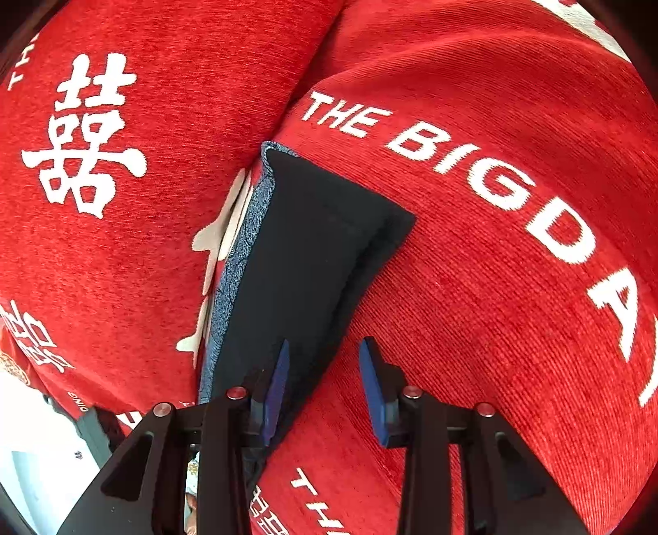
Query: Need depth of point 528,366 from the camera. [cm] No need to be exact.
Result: approximately 7 cm
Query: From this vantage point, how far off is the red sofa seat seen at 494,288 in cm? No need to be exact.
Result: approximately 9 cm
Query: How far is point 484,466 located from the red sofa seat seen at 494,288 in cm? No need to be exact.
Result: approximately 7 cm
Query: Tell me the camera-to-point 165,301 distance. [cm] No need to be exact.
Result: approximately 31 cm
